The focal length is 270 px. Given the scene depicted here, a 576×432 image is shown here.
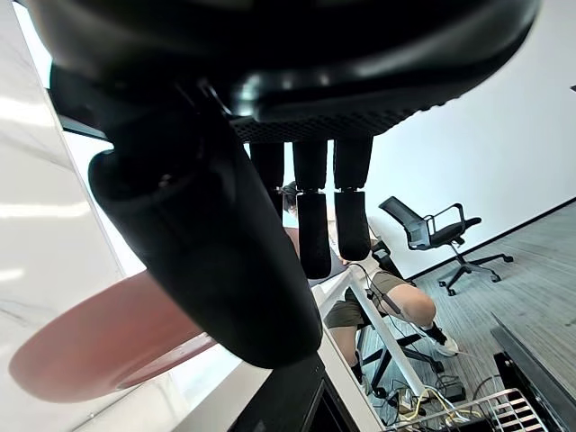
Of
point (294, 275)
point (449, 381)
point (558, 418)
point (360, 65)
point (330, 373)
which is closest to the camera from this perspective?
point (360, 65)

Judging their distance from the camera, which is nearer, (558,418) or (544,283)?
(558,418)

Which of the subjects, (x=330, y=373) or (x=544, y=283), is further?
(x=544, y=283)

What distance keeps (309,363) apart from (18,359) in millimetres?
496

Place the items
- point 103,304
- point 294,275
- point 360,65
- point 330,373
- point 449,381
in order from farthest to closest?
point 449,381
point 330,373
point 103,304
point 294,275
point 360,65

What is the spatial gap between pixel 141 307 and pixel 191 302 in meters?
0.092

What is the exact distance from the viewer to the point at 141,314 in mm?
132

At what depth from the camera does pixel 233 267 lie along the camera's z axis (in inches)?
2.27

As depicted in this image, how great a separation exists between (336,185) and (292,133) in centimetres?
5.5

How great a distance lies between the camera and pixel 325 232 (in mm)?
138

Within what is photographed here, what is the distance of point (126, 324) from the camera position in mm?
132

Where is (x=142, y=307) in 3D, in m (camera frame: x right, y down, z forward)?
(-0.074, 0.043, 0.133)

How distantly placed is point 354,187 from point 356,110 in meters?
0.078

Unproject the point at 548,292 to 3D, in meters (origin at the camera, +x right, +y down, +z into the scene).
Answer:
(1.423, 0.407, 1.503)

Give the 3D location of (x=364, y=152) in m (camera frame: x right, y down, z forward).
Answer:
(0.032, -0.031, 0.125)

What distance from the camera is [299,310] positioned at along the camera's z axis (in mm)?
69

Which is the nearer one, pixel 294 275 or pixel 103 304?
pixel 294 275

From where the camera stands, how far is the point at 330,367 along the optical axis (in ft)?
2.072

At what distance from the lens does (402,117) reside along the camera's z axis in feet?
0.217

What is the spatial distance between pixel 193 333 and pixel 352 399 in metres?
0.654

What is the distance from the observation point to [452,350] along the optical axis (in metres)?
1.515

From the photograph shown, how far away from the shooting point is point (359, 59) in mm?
46

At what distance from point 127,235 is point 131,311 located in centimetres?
10.2
